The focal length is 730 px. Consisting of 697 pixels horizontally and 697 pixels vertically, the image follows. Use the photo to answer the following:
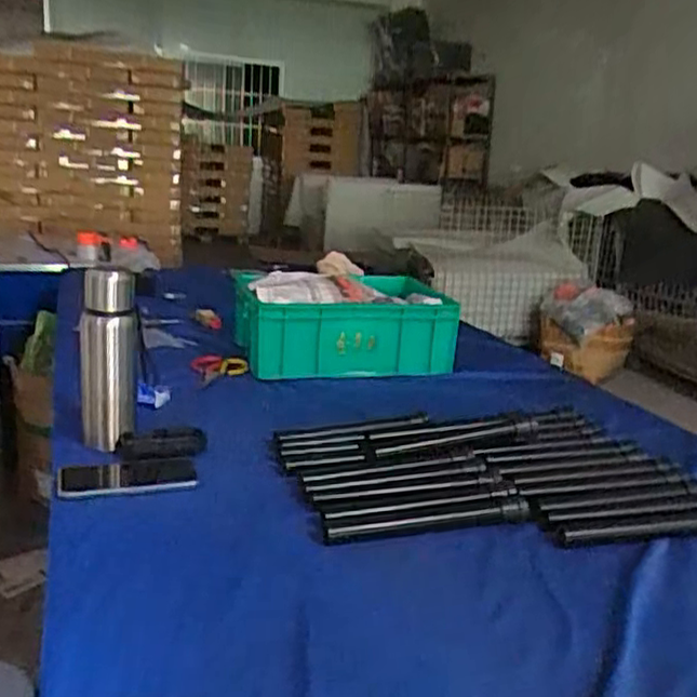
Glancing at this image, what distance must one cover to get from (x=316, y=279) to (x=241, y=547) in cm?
74.5

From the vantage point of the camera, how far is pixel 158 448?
0.970 metres

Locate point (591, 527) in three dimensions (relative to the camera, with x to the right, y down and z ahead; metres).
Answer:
(0.281, 0.207, 0.848)

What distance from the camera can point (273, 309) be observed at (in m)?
1.286

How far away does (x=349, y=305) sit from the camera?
132.0 centimetres

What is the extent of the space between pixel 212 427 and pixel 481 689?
584mm

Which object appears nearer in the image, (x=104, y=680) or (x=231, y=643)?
(x=104, y=680)

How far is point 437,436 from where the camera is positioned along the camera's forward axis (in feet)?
3.310

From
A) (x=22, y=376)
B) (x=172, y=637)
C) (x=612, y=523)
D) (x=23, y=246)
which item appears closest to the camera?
(x=172, y=637)

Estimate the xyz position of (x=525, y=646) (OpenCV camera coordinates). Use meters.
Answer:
(0.155, 0.261, 0.642)

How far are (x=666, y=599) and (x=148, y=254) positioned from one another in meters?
1.740

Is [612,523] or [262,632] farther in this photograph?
[612,523]

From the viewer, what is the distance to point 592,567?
0.774 metres

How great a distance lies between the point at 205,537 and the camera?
0.797 m

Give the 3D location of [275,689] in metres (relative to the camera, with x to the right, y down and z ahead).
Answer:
(-0.057, 0.264, 0.567)

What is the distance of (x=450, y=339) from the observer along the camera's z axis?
4.647 ft

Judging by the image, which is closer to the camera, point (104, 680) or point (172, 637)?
point (104, 680)

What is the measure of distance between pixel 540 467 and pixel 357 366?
46.0cm

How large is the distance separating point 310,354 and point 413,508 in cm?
52.2

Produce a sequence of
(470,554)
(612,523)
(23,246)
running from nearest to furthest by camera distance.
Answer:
1. (470,554)
2. (612,523)
3. (23,246)

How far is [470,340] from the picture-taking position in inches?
67.31

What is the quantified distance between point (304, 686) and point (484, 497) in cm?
37.7

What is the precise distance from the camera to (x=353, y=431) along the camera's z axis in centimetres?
103.6
